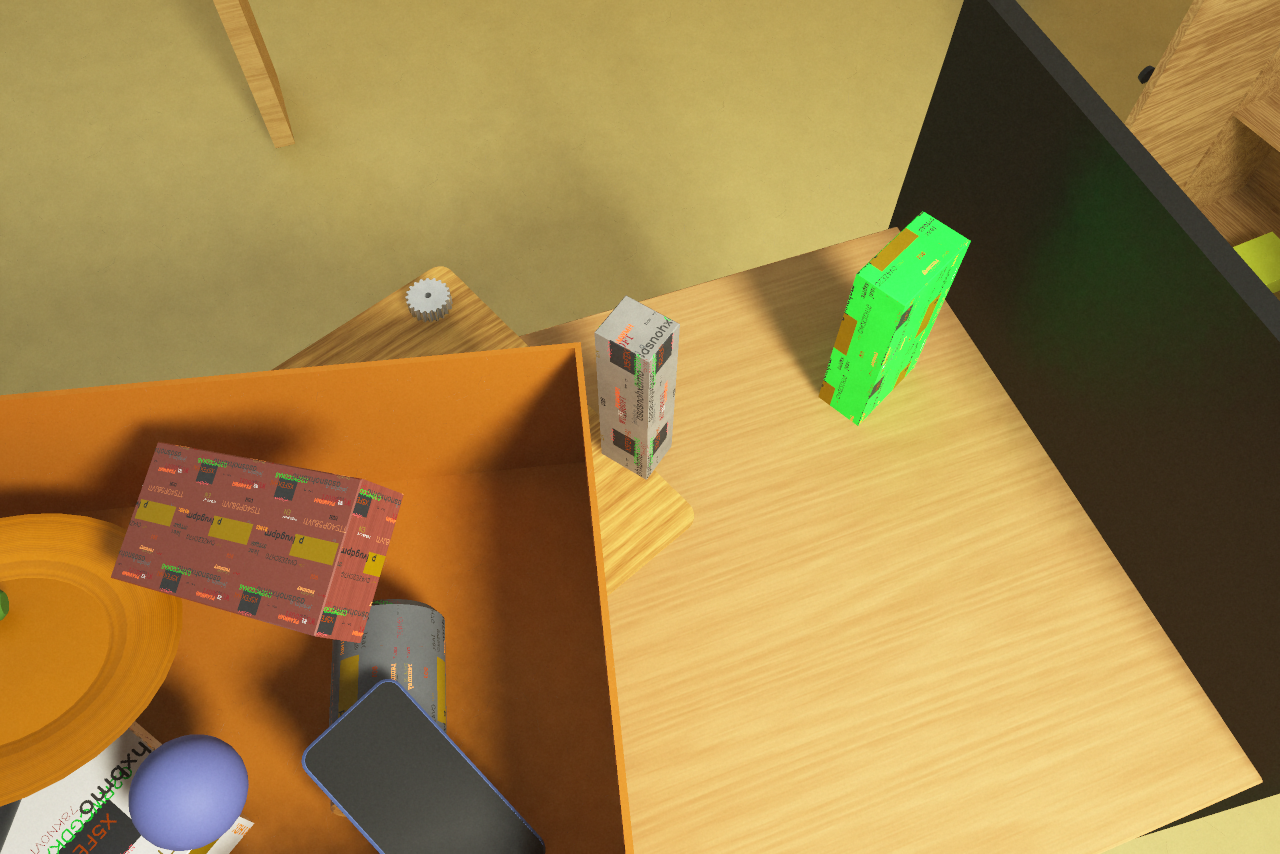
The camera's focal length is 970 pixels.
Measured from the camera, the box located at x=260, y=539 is 22.5 in away.
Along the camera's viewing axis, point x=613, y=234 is 75.8 in out.
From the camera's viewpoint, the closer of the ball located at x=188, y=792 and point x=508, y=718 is the ball located at x=188, y=792.
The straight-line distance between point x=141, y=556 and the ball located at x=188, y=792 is 5.8 in.
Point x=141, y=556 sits 24.0 in from the camera.
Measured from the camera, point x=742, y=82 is 84.7 in away.
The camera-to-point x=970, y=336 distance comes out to 35.1 in.
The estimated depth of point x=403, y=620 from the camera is 26.3 in.
